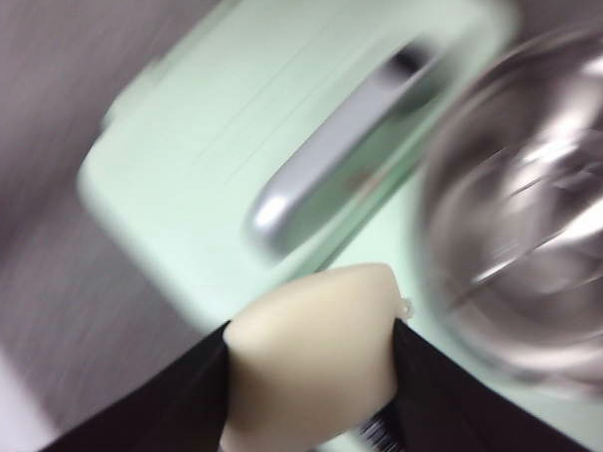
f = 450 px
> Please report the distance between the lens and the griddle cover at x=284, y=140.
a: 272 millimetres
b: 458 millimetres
a
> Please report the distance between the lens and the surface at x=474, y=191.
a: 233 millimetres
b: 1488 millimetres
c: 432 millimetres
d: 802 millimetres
a
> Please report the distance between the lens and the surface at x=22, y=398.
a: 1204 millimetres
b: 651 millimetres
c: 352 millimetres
c
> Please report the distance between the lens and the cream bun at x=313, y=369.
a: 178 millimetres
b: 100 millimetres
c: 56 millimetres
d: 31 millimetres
b
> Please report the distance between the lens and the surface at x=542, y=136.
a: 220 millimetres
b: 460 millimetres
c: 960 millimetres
a
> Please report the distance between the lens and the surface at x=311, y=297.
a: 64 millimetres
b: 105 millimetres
b
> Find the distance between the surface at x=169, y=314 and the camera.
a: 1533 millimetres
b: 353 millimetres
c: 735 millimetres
b
